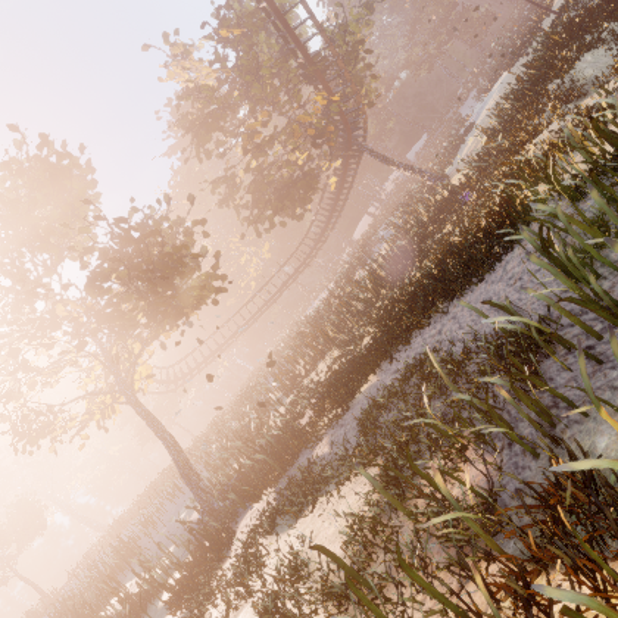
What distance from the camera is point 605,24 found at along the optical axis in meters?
17.5

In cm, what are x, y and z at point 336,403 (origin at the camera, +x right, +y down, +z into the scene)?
(70, 254, 1316)

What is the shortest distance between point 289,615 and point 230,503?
892 cm

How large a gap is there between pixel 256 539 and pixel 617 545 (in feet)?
27.8

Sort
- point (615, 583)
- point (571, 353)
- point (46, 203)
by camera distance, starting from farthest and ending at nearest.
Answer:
point (46, 203)
point (571, 353)
point (615, 583)

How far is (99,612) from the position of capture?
18.9 meters

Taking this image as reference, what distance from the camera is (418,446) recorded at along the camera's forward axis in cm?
696

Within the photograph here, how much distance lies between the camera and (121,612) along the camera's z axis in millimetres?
16885

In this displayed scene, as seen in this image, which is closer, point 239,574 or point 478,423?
point 478,423

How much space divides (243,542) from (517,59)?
39.4m

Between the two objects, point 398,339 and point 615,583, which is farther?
point 398,339

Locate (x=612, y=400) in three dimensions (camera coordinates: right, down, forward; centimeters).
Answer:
(263, 78, 435)

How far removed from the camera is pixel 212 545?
1332 cm

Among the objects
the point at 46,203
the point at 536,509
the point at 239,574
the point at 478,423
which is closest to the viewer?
the point at 536,509

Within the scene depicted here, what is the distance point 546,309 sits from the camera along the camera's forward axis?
6.64m

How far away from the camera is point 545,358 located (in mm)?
5816

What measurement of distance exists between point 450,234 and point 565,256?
44.7 ft

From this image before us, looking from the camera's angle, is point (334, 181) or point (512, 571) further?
point (334, 181)

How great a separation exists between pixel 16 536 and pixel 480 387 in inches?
1740

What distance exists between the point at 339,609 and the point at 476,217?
45.0 feet

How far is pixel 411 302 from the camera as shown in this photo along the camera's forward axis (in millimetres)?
13935

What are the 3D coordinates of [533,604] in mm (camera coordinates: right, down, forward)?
(1558, 2048, 3575)

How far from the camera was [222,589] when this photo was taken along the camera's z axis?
34.1 feet
